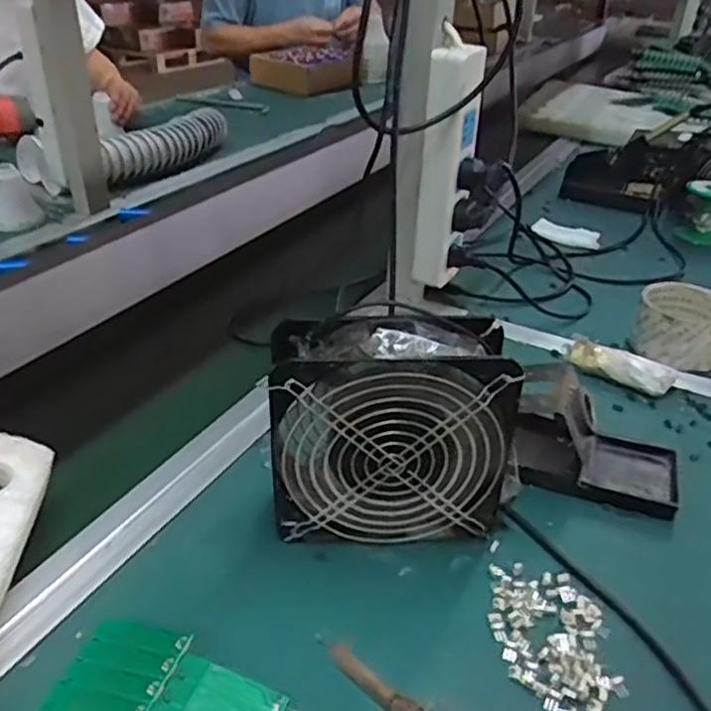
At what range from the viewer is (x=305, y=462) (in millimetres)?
418

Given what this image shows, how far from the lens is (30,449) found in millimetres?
434

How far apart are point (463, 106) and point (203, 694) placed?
0.491 m

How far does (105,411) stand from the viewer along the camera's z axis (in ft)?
2.530

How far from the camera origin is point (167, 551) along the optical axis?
0.451 metres

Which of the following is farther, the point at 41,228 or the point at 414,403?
the point at 41,228

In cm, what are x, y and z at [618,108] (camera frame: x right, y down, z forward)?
(57.3, -53.8, 146.3)

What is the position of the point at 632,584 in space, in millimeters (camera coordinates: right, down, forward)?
(179, 148, 434)

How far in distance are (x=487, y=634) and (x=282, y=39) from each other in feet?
5.948

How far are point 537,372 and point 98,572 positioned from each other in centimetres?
34.6

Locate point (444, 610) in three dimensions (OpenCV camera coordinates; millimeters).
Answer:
(55, 158, 417)

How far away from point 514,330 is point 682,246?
0.362m

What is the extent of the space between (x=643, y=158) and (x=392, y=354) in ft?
2.778

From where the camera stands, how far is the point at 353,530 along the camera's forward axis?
0.447 m

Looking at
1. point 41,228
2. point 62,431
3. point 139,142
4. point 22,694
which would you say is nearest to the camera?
point 22,694

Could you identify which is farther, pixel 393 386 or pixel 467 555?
pixel 467 555

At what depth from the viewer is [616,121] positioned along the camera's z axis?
1.389m

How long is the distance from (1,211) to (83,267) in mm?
238

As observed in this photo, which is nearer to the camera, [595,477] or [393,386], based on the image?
[393,386]

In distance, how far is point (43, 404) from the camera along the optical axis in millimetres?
740

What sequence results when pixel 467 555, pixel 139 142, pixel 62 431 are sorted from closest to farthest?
pixel 467 555 → pixel 62 431 → pixel 139 142

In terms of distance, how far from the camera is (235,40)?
75.72 inches

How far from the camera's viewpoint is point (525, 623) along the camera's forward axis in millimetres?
407
